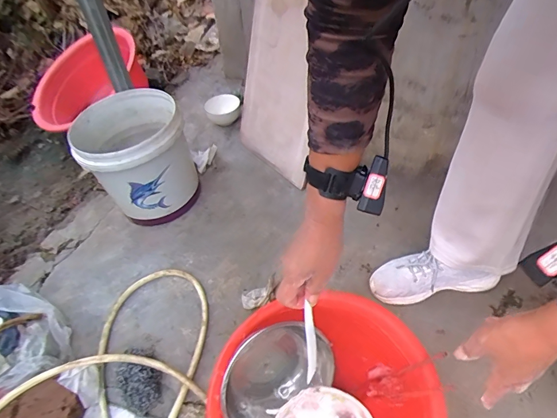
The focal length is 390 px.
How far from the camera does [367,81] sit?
40.6 centimetres

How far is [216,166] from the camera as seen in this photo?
1.171 metres

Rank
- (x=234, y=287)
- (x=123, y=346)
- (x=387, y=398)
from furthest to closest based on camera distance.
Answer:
(x=234, y=287)
(x=123, y=346)
(x=387, y=398)

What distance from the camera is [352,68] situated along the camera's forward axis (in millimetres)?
396

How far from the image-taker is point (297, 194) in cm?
106.2

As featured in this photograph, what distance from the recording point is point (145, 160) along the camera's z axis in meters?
0.858

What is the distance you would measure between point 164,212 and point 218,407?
1.729 feet

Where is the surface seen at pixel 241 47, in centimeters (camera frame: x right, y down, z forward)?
(-13.7, -60.2, 145.8)

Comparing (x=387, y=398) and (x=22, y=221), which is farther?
(x=22, y=221)

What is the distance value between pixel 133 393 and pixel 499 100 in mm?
772

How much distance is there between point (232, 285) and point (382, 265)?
0.343 meters

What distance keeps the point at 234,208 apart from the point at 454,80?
60.8 cm

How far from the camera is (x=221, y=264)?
0.932 meters

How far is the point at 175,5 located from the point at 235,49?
113.6cm

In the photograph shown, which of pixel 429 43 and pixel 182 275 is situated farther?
pixel 182 275

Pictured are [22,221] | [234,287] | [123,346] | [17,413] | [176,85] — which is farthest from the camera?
[176,85]

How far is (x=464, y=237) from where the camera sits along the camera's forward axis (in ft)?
2.331

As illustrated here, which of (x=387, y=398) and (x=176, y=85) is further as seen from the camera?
(x=176, y=85)

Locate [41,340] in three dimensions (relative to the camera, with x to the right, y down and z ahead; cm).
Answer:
(-46.7, 26.0, 76.9)

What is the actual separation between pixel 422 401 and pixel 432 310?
24.3 centimetres

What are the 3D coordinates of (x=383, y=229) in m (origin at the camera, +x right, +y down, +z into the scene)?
(0.259, 0.052, 0.962)

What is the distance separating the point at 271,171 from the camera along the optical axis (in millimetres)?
1111

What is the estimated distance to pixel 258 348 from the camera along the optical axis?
0.685m
